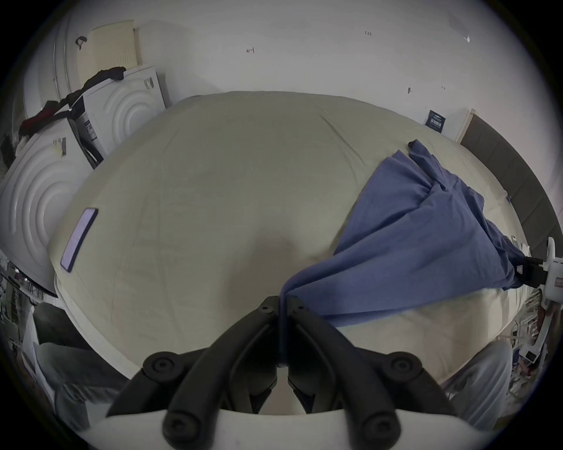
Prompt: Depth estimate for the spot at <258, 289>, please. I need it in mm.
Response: 162 mm

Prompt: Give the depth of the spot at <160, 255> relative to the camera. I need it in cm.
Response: 17.7 cm

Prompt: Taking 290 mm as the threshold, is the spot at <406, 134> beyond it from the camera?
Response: Yes

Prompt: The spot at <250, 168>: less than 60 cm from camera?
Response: Yes

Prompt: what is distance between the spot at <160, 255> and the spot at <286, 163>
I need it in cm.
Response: 24.3 cm

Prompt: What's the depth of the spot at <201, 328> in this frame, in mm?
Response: 136 mm

